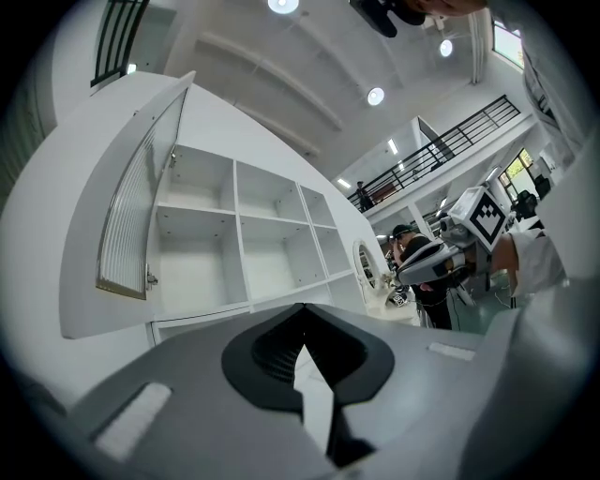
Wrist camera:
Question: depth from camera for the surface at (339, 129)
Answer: 430.8 centimetres

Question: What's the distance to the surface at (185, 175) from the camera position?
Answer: 54.2 centimetres

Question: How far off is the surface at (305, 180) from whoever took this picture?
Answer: 151.6 centimetres

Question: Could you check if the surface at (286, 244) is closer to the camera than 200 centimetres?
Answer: Yep

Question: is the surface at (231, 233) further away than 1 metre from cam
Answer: Nope

